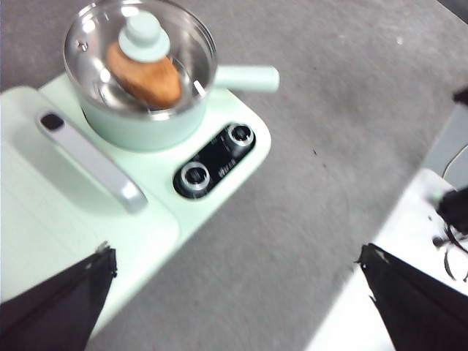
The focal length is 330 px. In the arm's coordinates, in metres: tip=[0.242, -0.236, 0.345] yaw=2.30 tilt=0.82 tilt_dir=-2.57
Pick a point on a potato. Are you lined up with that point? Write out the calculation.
Potato: pixel (145, 75)
Spot straight below the gripper: (197, 311)
Error right in the image ≈ -0.074 m
Error up in the image ≈ 0.215 m
Image right, in the arm's axes = (cos(yaw), sin(yaw)) = (cos(2.30), sin(2.30)) = (-0.666, 0.746)
Image up, in the arm's axes = (-sin(yaw), cos(yaw)) = (-0.746, -0.666)
Move = error right × image right + error up × image up = -0.074 × (-0.666, 0.746) + 0.215 × (-0.746, -0.666) = (-0.111, -0.198) m
Goal = tip + move = (0.242, -0.236) + (-0.111, -0.198) = (0.131, -0.434) m
Distance to move = √((-0.111)² + (-0.198)²) = 0.227 m
Lined up (within 0.02 m)? 0.227 ≥ 0.02, so no
